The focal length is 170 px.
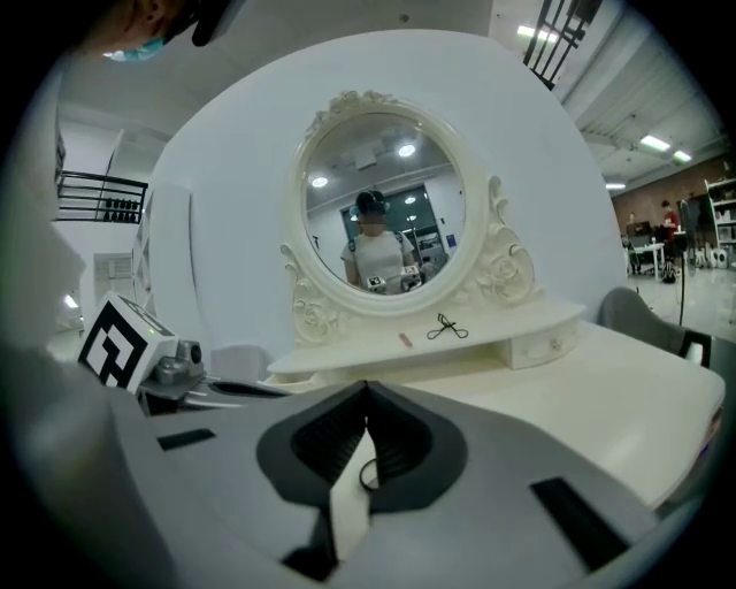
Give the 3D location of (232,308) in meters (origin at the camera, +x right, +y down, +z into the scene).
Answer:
(-0.600, 0.059, 0.633)

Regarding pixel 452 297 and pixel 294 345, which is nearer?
pixel 452 297

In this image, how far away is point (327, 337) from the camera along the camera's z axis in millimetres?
475

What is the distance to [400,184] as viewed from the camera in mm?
428

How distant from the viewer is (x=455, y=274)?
0.368 m

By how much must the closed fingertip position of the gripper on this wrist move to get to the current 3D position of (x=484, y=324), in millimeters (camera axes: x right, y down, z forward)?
(237, 8, 209)

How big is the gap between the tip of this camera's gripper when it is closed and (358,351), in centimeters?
28.1

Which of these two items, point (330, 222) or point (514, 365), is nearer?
point (514, 365)

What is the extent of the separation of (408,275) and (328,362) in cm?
28.3

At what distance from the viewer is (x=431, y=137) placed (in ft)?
1.235

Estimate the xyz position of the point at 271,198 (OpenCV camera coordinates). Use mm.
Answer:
(-348, -338, 512)

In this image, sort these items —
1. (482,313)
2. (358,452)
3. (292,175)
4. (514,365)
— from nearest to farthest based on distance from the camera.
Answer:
(358,452)
(514,365)
(482,313)
(292,175)

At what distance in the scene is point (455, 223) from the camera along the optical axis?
402 mm

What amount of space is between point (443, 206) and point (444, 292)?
0.755 ft

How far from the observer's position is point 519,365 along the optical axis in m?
0.257

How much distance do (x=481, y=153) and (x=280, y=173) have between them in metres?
0.621

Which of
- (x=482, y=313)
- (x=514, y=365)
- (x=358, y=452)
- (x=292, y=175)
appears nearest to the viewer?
(x=358, y=452)

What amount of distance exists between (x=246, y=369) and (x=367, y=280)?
61.7 cm

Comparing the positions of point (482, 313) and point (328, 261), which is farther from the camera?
point (328, 261)

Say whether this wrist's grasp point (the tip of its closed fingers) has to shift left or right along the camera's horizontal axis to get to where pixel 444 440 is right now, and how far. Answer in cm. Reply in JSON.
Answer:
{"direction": "right", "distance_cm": 3.2}

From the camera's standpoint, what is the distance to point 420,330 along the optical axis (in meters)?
0.399

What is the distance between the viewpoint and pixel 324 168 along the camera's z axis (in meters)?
0.455

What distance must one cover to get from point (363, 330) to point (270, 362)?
438mm

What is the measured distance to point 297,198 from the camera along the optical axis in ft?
1.522

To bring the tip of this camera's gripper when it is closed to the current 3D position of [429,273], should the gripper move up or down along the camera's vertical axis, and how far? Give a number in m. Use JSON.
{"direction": "up", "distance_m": 0.108}

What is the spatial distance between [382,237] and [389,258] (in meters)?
0.061

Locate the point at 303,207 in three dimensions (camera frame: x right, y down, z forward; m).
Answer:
(-0.209, -0.266, 0.475)
